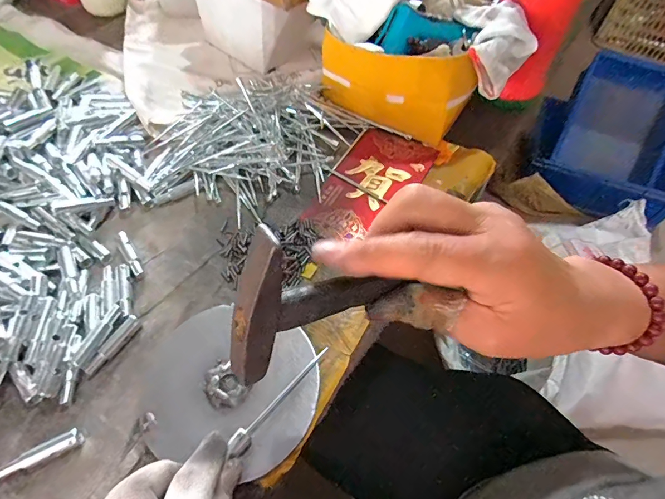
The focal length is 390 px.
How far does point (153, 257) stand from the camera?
0.359m

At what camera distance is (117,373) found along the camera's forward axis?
11.79 inches

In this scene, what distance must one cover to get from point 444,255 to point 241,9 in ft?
1.472

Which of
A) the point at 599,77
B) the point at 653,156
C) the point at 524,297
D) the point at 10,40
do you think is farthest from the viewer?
the point at 599,77

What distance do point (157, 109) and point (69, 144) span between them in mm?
102

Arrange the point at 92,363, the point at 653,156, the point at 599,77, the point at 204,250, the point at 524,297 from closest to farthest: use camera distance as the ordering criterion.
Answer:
the point at 524,297 < the point at 92,363 < the point at 204,250 < the point at 653,156 < the point at 599,77

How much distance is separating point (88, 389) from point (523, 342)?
301mm

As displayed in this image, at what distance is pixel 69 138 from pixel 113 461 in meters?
0.332

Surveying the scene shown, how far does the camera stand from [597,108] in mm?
1010

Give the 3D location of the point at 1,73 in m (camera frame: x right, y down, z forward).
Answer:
(-0.418, -0.223, 0.493)

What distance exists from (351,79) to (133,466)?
39.6cm

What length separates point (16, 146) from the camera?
15.52 inches

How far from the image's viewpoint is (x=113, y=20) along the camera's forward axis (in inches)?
21.80

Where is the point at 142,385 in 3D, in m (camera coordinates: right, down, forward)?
(-0.143, 0.102, 0.294)

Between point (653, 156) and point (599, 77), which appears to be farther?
point (599, 77)

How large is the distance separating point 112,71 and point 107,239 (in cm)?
27.0

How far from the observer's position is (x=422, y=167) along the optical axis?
16.47 inches

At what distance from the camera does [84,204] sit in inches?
14.41

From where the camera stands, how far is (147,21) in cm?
55.7

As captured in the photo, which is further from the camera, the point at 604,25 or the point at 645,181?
the point at 604,25

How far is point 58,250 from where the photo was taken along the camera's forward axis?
34.4 centimetres

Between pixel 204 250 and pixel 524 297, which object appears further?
pixel 204 250

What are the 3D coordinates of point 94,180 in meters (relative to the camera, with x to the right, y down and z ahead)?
(-0.227, -0.066, 0.374)
